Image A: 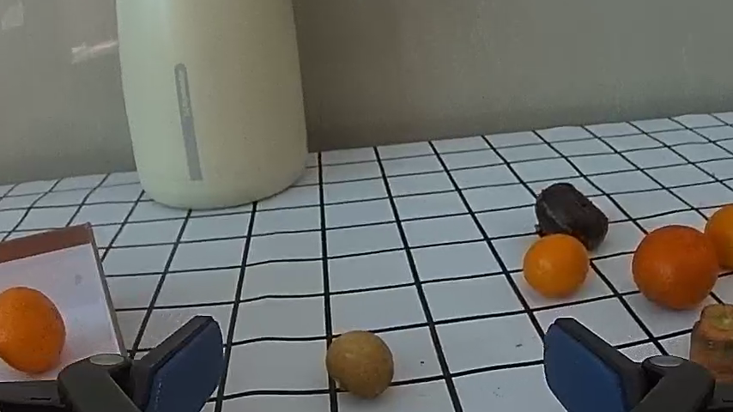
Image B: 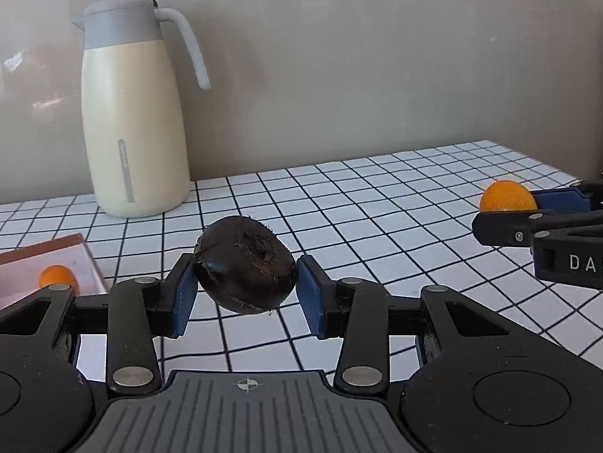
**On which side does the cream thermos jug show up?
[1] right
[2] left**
[2] left

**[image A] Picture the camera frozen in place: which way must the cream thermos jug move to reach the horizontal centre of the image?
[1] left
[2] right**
[2] right

